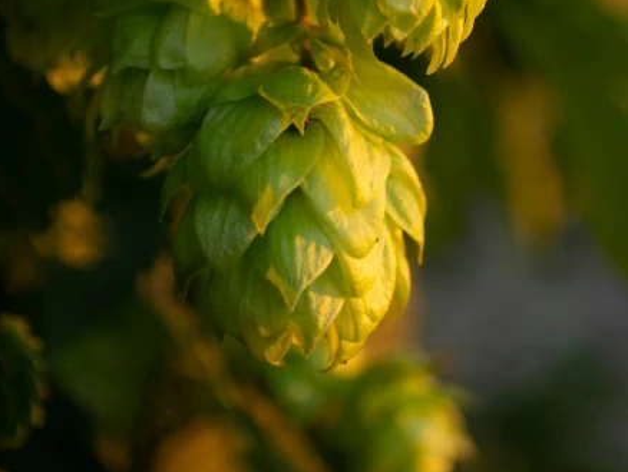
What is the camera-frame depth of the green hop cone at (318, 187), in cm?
38.4
